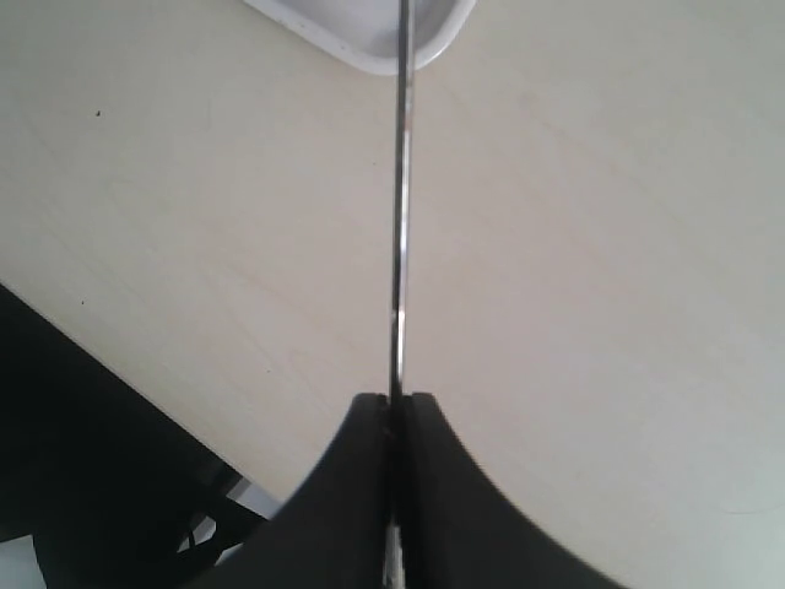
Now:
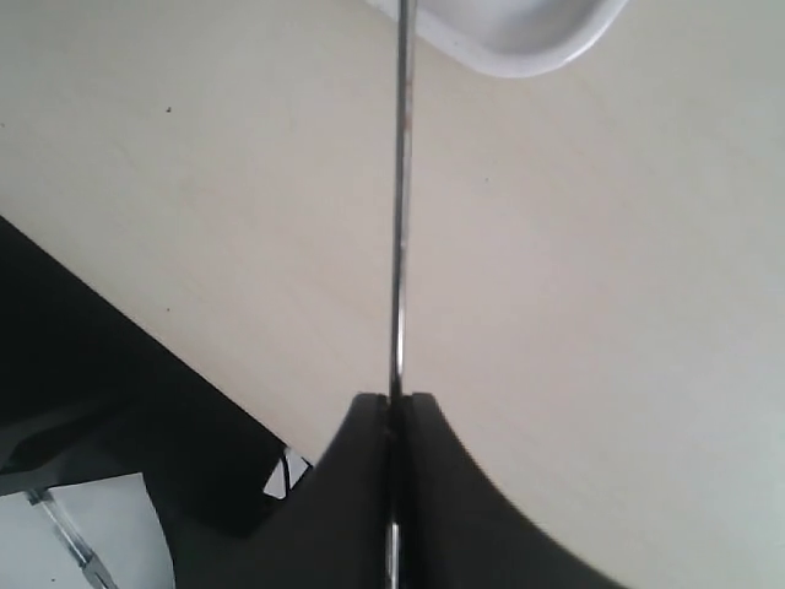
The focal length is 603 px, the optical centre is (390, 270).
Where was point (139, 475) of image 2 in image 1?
[29, 539]
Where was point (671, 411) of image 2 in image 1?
[542, 361]
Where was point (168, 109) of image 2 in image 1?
[98, 113]
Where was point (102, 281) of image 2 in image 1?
[16, 278]
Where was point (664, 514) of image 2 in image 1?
[549, 468]
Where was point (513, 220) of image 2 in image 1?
[398, 196]
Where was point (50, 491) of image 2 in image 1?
out of view
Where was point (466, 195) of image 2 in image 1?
[358, 177]
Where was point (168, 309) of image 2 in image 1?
[81, 302]
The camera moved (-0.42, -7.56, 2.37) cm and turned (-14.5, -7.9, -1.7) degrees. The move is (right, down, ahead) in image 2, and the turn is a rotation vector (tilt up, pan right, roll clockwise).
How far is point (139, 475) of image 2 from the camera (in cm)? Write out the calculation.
In image 1: (29, 539)
Lens distortion: small
Without the rotation = (29, 539) rotated by (14.5, 7.9, 1.7) degrees = (150, 352)
Parallax in y = 352 - 475 = -123 px
Pixels from centre = 352 - 270 = 82 px
Depth = (focal length * move down - pixels from centre * move ahead) / parallax = (603 * (-7.56) - 82 * 2.37) / (-123) = (-4558.68 - 194.34) / (-123) = -4753.02 / (-123) = 38.6 cm
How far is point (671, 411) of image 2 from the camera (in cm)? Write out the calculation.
In image 1: (542, 361)
Lens distortion: small
Without the rotation = (542, 361) rotated by (14.5, 7.9, 1.7) degrees = (633, 214)
Parallax in y = 214 - 411 = -197 px
Pixels from centre = 214 - 270 = -56 px
Depth = (focal length * move down - pixels from centre * move ahead) / parallax = (603 * (-7.56) - (-56) * 2.37) / (-197) = (-4558.68 - (-132.72)) / (-197) = -4425.96 / (-197) = 22.5 cm
